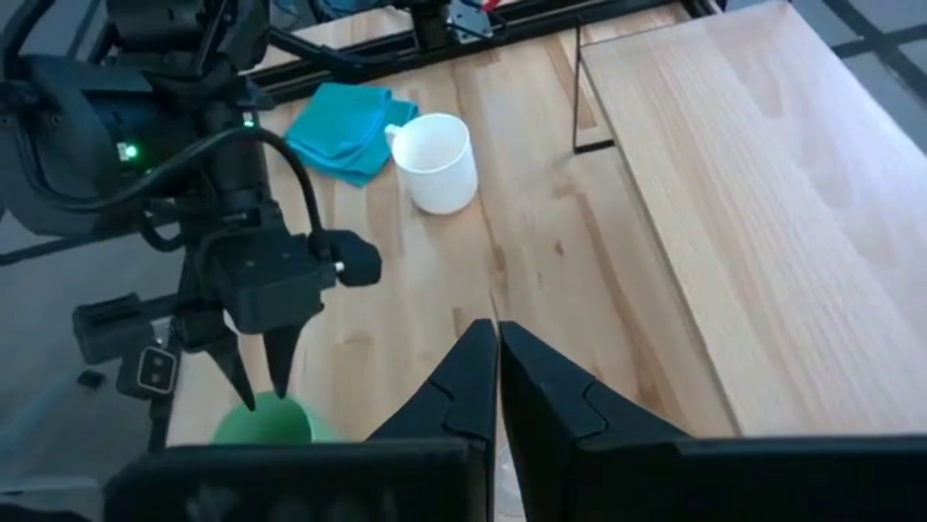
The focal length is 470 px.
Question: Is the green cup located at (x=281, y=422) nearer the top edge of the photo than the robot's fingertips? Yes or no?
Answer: No.

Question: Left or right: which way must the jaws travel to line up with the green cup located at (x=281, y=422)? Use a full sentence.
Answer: To center on the green cup located at (x=281, y=422), the arm must translate left.

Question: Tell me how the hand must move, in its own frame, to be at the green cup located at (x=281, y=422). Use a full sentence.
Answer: In the gripper's own frame, the offset from the fingertips to the green cup located at (x=281, y=422) is 155 millimetres left, 201 millimetres down and 212 millimetres forward.

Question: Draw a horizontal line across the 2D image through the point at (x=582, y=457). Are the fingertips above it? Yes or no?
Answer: Yes.

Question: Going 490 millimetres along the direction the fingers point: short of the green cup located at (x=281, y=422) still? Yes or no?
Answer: No.

